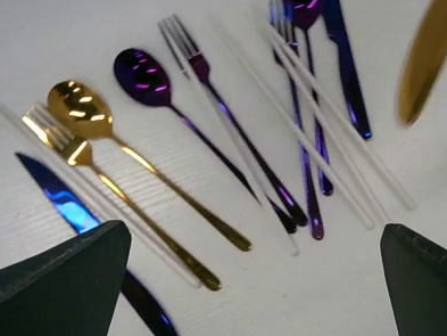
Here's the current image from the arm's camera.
range to the purple spoon @ (143, 78) (inches) = 14.9
the purple fork @ (196, 61)–the gold fork @ (82, 154) distance (inches) = 5.0
range to the dark blue knife @ (65, 203) (inches) = 15.0
